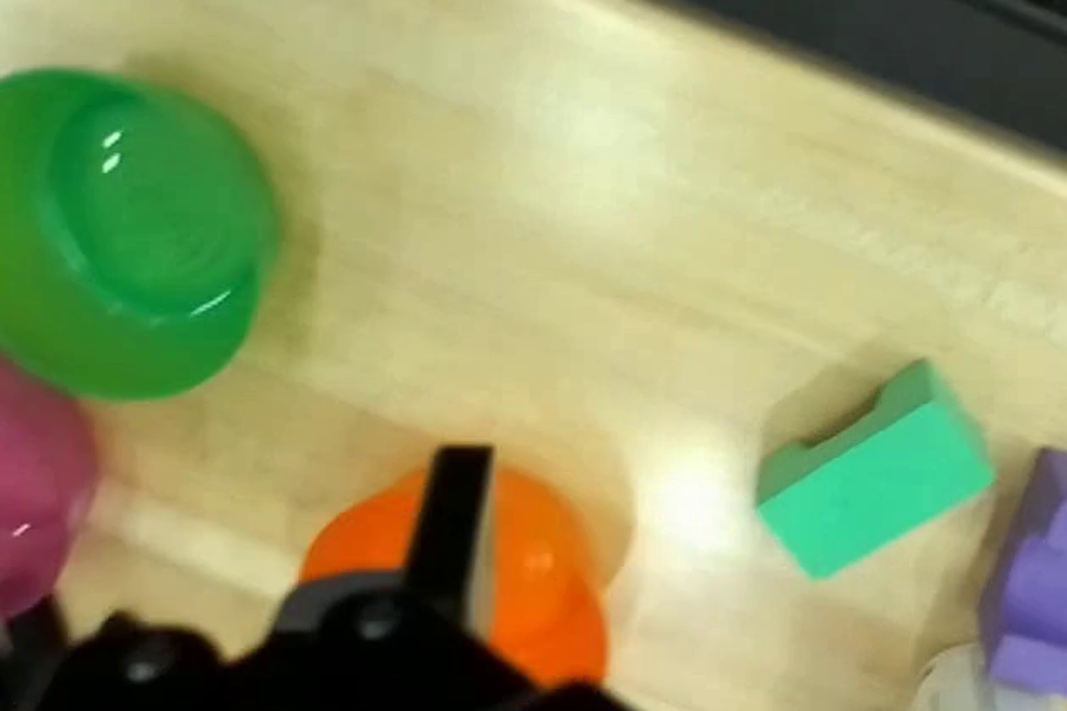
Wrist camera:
which way would the green block at [855, 487] have to go, left or right, to be in the middle of the frame horizontally?
=> Left
Based on the image, is the green block at [855, 487] more than 100 mm across?
=> No
